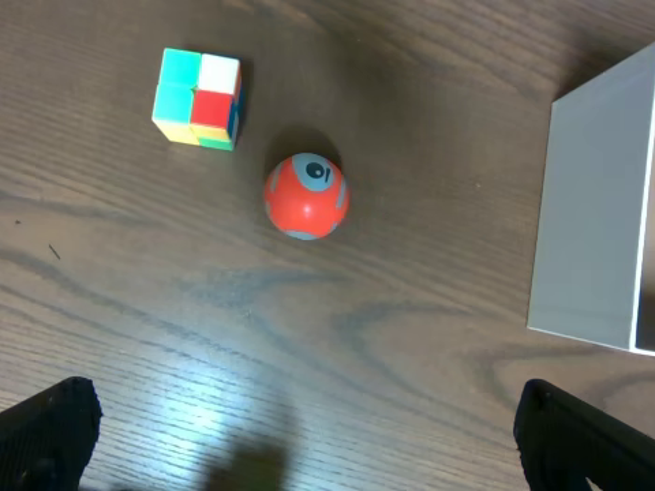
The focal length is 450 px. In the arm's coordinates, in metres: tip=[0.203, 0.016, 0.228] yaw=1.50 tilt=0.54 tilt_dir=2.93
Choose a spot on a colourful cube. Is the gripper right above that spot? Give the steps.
Colourful cube: pixel (198, 94)
Going straight down, the gripper lands at: (272, 314)
Gap right in the image ≈ -0.051 m
Gap up in the image ≈ 0.145 m
Image right, in the arm's axes = (cos(yaw), sin(yaw)) = (cos(1.50), sin(1.50)) = (0.071, 0.997)
Image up, in the arm's axes = (-sin(yaw), cos(yaw)) = (-0.997, 0.071)
Move = gap right * image right + gap up * image up = -0.051 * (0.071, 0.997) + 0.145 * (-0.997, 0.071) = (-0.148, -0.041) m
Goal = tip + move = (0.203, 0.016) + (-0.148, -0.041) = (0.055, -0.025) m
Length of the move = sqrt((-0.148)^2 + (-0.041)^2) = 0.154 m
Lined up (within 0.02 m)? 0.154 >= 0.02, so no
